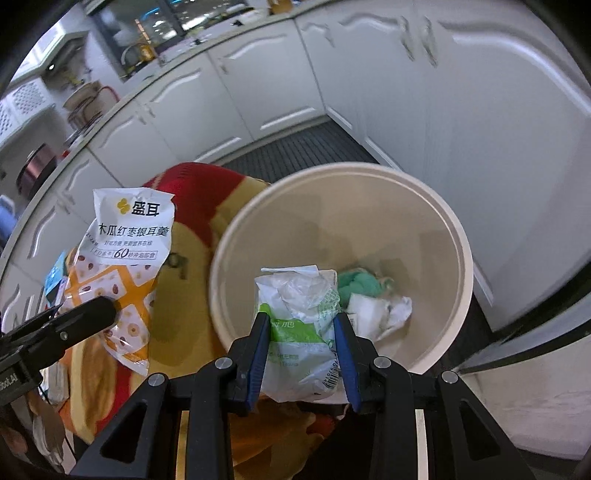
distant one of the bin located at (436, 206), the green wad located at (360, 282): the green wad
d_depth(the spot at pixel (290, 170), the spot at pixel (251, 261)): 30 in
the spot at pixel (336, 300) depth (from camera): 5 in
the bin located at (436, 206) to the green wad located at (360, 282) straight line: 9 in
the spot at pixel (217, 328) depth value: 8 in
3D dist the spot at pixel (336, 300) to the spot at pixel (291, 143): 50 in
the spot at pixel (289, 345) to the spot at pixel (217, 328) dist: 5 in
